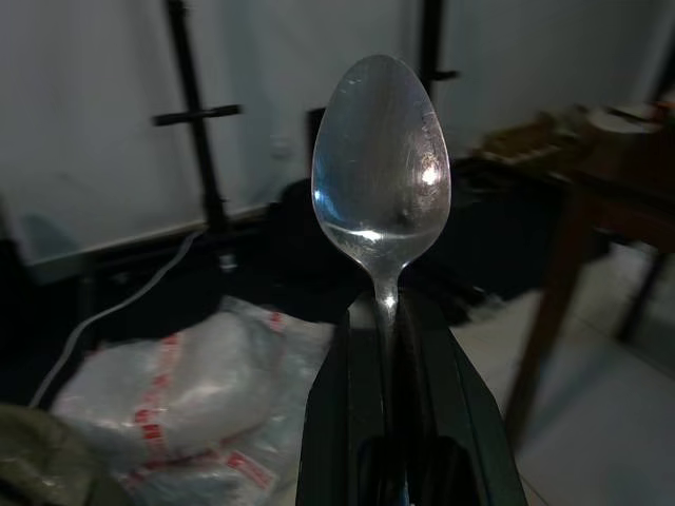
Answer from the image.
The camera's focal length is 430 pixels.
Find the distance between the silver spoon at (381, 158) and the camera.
I'd say 11.9 centimeters.

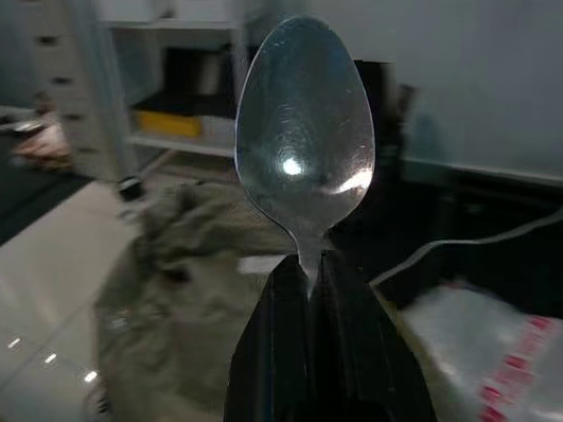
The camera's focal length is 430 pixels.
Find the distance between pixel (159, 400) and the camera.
I'd say 55.9 centimeters.

